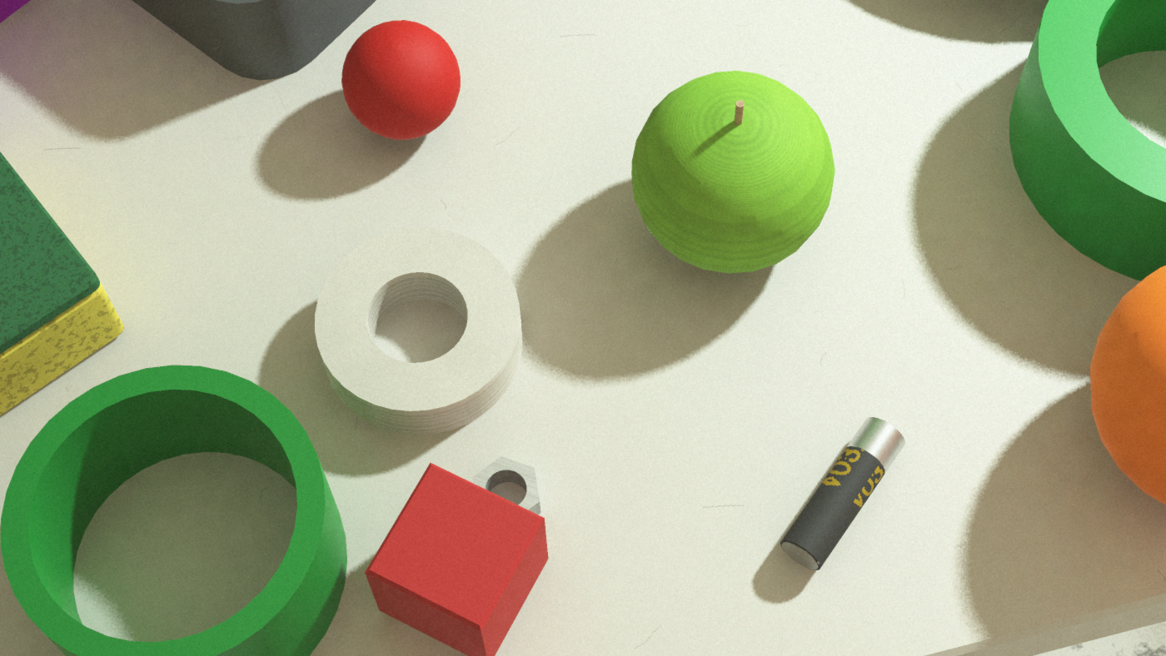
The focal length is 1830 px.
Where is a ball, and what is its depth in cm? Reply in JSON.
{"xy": [401, 80], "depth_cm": 59.5}
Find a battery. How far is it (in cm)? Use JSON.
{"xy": [843, 493], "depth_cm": 55.2}
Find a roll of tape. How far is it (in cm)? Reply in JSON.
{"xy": [137, 440], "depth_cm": 55.8}
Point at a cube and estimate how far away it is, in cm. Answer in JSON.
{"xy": [458, 563], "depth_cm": 52.0}
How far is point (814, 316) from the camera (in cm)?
59.5
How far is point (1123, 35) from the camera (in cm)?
62.4
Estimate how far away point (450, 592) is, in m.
0.516
